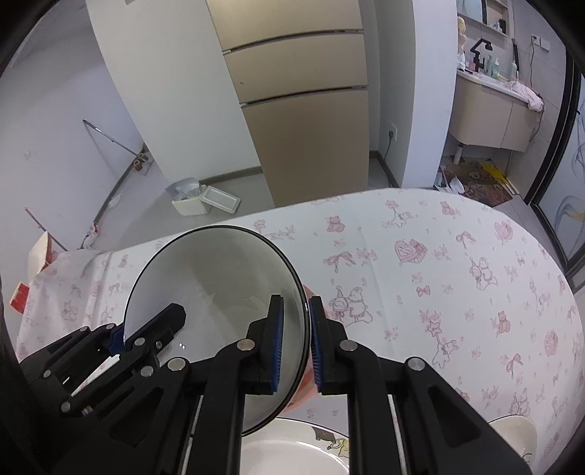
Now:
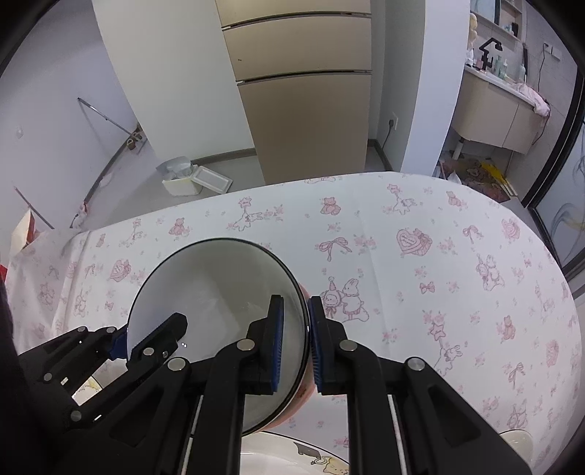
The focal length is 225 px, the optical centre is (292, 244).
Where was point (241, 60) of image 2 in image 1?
[243, 82]
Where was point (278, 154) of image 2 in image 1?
[284, 172]
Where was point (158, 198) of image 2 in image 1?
[168, 219]
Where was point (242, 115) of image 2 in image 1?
[247, 135]
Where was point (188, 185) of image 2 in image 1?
[198, 205]
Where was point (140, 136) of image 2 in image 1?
[147, 157]
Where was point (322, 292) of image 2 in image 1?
[331, 300]
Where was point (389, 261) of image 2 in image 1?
[388, 269]
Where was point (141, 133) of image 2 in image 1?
[147, 154]
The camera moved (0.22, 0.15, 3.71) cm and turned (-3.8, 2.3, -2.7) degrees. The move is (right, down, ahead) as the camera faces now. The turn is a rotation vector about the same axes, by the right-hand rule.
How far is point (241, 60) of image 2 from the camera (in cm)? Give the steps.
In image 1: (243, 82)
Lens distortion: too large to triangulate
Estimated depth ≈ 59.3 cm
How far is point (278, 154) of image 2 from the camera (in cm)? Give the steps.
In image 1: (284, 172)
Lens distortion: small
Corrected for the turn = (284, 172) rotated by (3.8, -2.3, 2.7) degrees = (278, 154)
Parallax in x = 278 - 278 = 0 px, too small to triangulate
Estimated depth ≈ 98.5 cm
